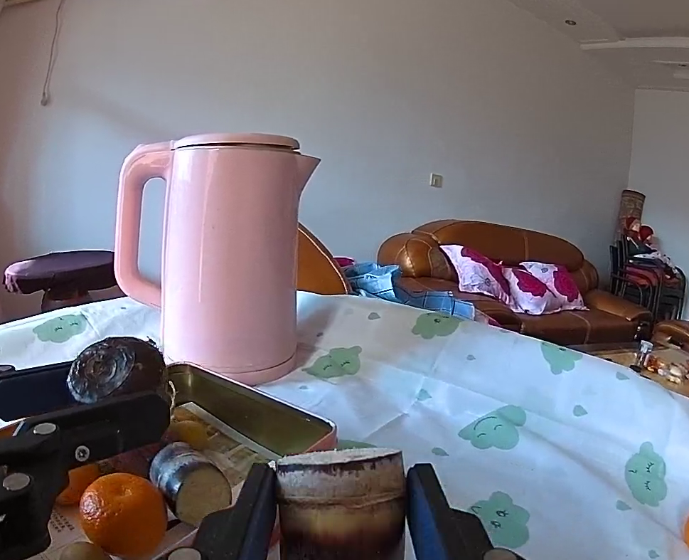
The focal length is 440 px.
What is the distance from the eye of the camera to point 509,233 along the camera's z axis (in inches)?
120.53

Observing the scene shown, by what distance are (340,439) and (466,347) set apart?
0.175 meters

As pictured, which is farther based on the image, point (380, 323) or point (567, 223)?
point (567, 223)

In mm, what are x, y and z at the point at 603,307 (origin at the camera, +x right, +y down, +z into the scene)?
(2017, 128, 2989)

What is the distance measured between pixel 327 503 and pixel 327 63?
2.820 meters

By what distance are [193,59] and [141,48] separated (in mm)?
313

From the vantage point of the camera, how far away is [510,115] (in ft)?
10.344

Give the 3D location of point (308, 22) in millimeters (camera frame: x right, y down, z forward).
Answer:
(-214, -1645, 2409)

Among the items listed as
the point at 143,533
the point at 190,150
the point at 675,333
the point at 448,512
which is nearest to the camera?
the point at 448,512

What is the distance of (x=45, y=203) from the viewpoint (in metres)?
1.998

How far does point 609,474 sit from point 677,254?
439.9 cm

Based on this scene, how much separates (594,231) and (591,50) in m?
1.835

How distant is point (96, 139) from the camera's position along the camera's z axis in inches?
81.21

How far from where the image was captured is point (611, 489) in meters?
0.258

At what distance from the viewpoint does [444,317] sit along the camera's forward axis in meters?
0.460

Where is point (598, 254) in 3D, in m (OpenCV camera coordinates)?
(2.543, -0.362, 3.889)

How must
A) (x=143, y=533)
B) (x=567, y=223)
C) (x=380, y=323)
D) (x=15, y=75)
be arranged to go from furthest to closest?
(x=567, y=223) → (x=15, y=75) → (x=380, y=323) → (x=143, y=533)

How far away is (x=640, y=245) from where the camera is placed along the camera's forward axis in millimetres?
3418

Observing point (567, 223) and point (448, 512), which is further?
point (567, 223)

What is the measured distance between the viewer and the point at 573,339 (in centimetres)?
242.2

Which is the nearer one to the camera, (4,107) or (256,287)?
(256,287)

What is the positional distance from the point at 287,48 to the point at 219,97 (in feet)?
1.699

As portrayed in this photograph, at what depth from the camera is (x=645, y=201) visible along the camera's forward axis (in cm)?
376.4
